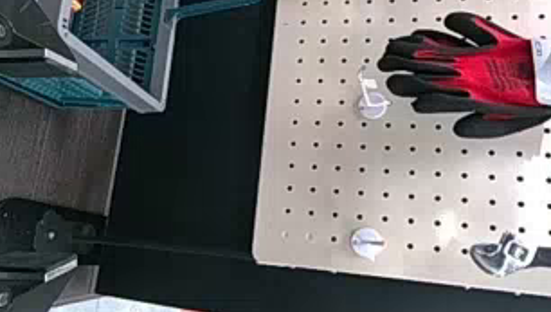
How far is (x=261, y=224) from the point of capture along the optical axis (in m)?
0.497

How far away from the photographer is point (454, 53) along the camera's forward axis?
0.404 meters

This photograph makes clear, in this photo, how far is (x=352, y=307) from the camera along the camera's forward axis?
1.662 ft

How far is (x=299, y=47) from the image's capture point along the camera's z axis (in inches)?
22.12

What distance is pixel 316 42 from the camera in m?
0.560

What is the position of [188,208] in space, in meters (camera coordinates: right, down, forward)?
(-0.133, 0.079, 0.580)

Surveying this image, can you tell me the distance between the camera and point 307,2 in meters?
0.581

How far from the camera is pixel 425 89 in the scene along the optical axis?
39.4 cm

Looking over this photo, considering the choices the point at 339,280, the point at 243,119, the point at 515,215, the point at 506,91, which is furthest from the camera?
the point at 243,119

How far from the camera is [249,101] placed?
1.964 ft

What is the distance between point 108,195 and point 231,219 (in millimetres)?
215

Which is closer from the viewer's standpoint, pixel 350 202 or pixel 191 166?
pixel 350 202

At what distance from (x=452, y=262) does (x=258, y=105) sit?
0.329 metres

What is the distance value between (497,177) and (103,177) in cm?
54.6

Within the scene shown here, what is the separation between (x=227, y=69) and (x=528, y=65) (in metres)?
0.393

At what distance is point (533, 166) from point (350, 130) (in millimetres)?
206

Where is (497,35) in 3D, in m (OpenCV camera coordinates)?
(0.220, -0.120, 0.408)

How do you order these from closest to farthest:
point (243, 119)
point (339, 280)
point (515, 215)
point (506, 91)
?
point (506, 91), point (515, 215), point (339, 280), point (243, 119)

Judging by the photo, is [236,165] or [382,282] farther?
[236,165]

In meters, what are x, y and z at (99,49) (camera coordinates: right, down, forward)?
(-0.234, -0.142, 0.503)

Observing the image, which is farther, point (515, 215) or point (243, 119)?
point (243, 119)

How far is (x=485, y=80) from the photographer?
39.0cm

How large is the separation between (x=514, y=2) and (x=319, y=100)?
0.266 metres
